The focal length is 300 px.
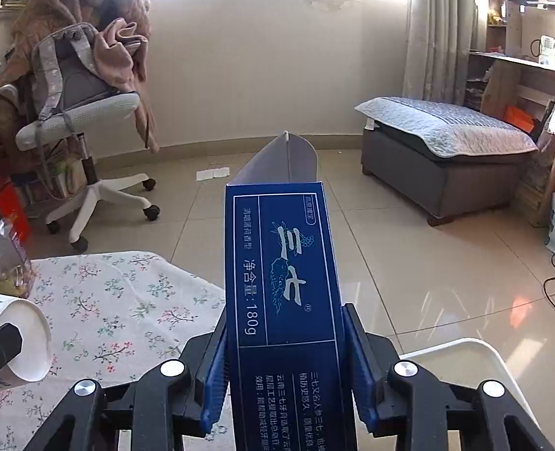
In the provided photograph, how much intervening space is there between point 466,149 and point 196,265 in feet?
3.084

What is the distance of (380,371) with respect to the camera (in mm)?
76

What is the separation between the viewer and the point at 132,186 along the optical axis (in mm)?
1375

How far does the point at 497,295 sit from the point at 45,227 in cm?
182.0

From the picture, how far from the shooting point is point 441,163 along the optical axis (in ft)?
2.903

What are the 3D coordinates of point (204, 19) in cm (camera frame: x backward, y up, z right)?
(-134.0, 113.7, -41.5)

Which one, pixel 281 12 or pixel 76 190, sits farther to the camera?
pixel 76 190

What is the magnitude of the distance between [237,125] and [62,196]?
1.129 meters

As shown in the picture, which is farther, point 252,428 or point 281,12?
point 281,12

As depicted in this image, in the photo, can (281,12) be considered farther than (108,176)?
No

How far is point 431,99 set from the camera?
4.456 feet

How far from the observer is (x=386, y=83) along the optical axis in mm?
1560

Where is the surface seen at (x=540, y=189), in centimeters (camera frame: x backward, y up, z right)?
(-91.1, 17.0, 111.1)

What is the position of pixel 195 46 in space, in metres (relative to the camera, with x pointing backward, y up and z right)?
(-1.424, 1.000, -0.469)

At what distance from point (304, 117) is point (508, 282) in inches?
54.10

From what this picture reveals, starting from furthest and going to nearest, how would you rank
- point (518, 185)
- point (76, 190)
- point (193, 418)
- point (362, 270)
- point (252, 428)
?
point (76, 190) → point (518, 185) → point (362, 270) → point (252, 428) → point (193, 418)

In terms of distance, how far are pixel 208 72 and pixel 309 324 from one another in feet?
5.655

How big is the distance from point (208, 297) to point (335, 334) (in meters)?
0.357

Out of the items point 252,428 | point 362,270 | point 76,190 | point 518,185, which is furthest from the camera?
point 76,190

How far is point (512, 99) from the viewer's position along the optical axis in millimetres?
1205

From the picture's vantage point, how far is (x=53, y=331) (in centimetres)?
33.4

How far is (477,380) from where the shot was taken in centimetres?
28.8

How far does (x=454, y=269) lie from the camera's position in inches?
31.33
